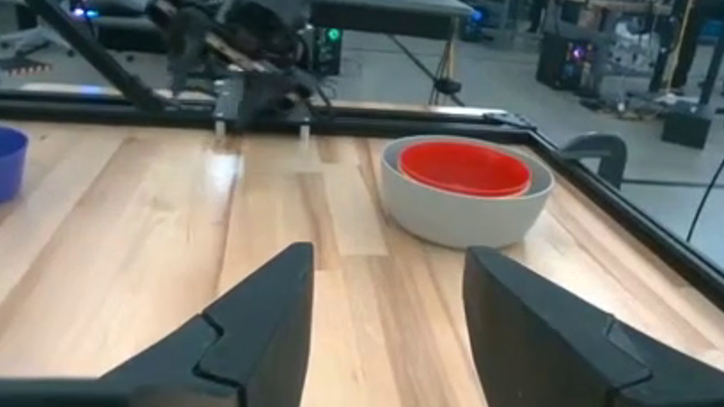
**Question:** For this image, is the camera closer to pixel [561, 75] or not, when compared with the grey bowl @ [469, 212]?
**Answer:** No.

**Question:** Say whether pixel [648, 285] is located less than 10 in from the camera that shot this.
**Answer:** No.

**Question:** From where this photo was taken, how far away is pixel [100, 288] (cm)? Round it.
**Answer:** 40

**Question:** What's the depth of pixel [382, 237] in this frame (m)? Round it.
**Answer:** 0.52

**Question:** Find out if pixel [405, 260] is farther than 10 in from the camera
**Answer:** Yes.

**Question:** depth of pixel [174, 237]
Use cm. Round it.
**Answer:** 47

